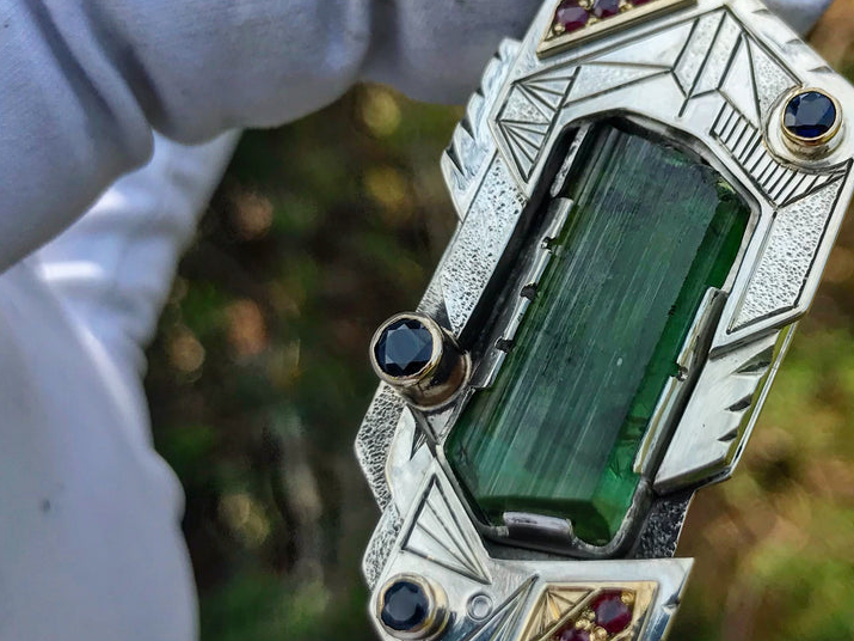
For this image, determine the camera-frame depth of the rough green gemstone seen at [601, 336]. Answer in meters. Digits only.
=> 0.120
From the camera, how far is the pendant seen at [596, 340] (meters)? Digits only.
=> 0.120
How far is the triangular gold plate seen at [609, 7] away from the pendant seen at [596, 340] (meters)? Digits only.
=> 0.026
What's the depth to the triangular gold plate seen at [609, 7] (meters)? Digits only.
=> 0.127
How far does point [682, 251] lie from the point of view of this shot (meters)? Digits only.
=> 0.120
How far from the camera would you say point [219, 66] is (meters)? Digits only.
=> 0.133
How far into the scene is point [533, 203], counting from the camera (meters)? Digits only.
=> 0.122
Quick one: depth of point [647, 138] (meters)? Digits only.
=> 0.123
